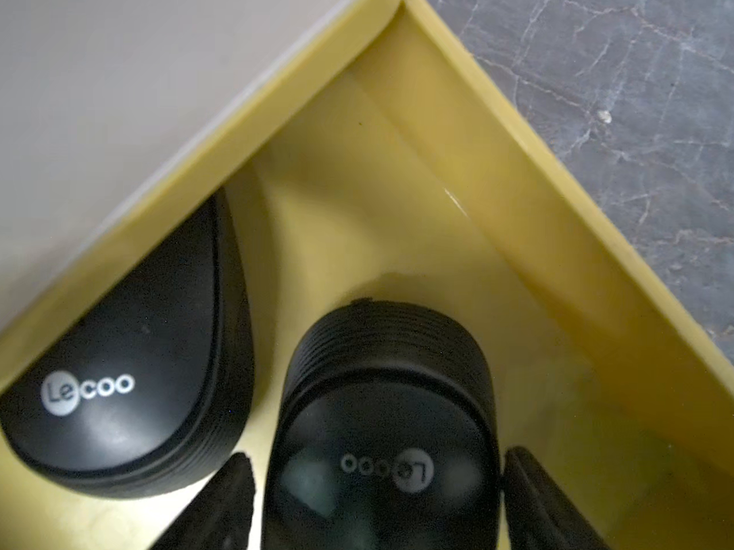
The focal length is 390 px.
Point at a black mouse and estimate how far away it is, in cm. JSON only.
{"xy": [383, 475], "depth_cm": 8.1}
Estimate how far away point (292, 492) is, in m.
0.08
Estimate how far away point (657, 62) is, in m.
0.12
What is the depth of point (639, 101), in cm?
12.4
